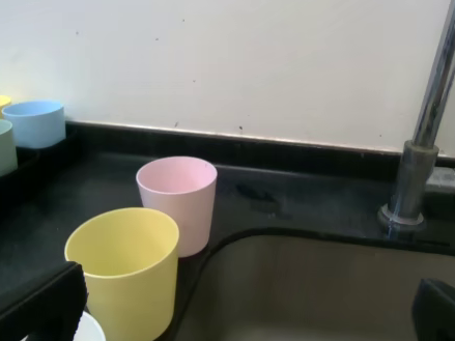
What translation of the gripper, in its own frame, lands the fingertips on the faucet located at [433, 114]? right by 19.0 cm, down by 4.2 cm, forward by 27.7 cm
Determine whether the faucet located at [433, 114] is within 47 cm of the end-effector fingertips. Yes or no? yes
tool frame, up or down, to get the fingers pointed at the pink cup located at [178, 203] down
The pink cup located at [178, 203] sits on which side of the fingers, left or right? left
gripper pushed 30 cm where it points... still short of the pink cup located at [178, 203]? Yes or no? no
